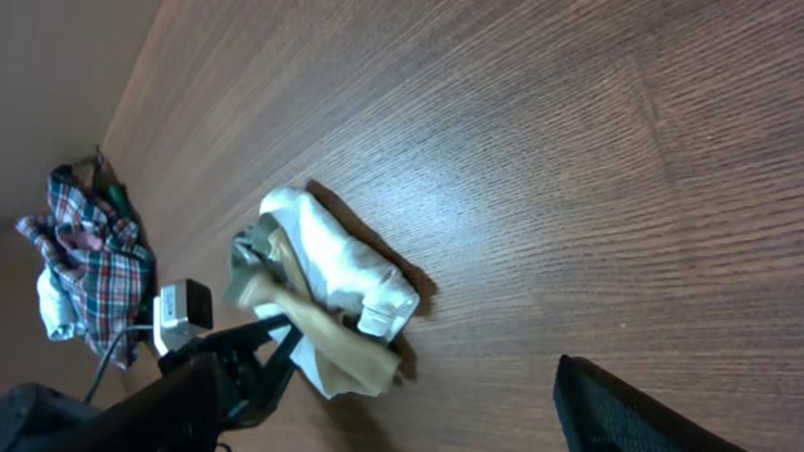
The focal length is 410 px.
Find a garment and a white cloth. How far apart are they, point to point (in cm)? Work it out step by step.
Garment: at (84, 237), depth ≈ 60.3 cm
White cloth: at (57, 312), depth ≈ 61.9 cm
Gap in the image plane ≈ 12.7 cm
Depth gap = 61.9 - 60.3 = 1.6 cm
Total distance = √(gap in the image plane² + depth gap²) = √(12.7² + 1.6²) = 12.8 cm
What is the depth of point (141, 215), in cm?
59.2
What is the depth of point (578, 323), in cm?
20.3
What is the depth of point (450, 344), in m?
0.260
